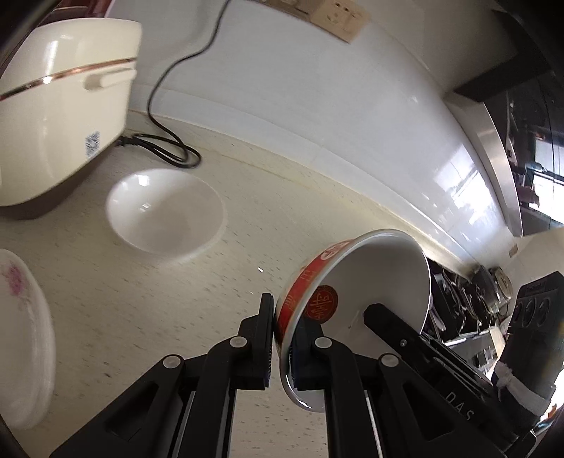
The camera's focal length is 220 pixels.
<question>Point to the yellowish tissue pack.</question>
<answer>no yellowish tissue pack visible</answer>
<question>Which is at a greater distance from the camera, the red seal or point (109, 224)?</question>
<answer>point (109, 224)</answer>
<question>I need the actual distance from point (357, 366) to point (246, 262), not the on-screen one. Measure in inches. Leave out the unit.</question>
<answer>7.8</answer>
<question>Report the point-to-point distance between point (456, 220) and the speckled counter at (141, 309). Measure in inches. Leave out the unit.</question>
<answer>34.8</answer>
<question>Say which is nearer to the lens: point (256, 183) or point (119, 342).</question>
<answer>point (119, 342)</answer>
